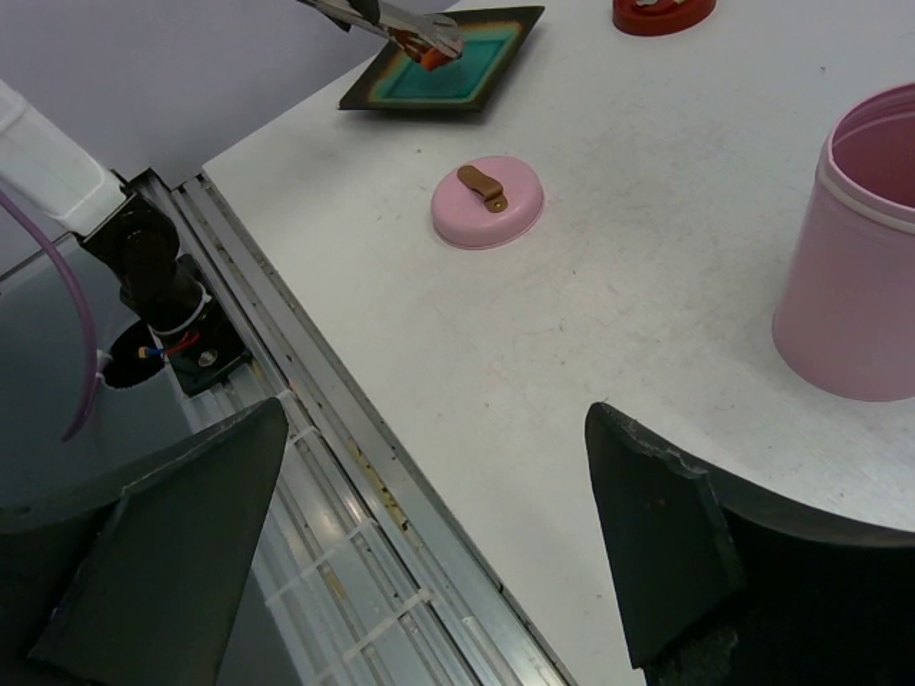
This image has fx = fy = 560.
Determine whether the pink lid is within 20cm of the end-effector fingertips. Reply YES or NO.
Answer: NO
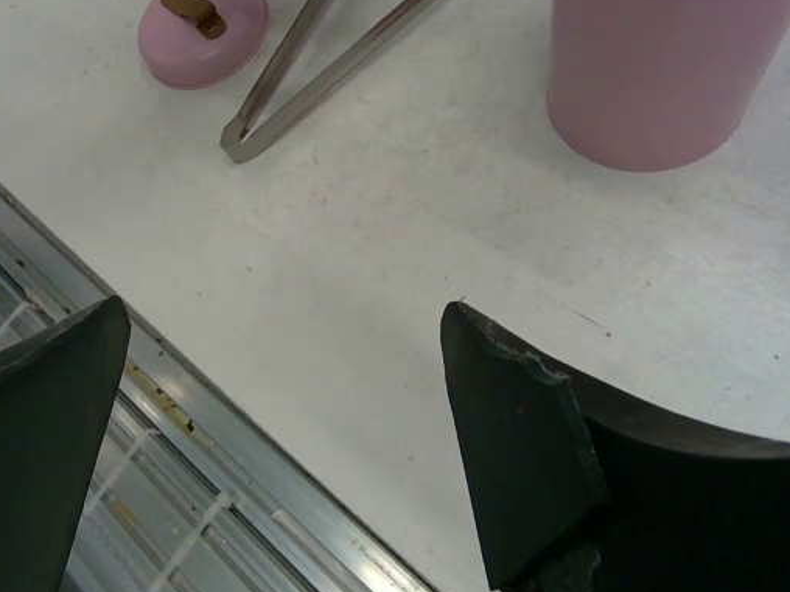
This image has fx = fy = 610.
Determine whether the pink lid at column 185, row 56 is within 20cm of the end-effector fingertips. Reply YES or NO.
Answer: NO
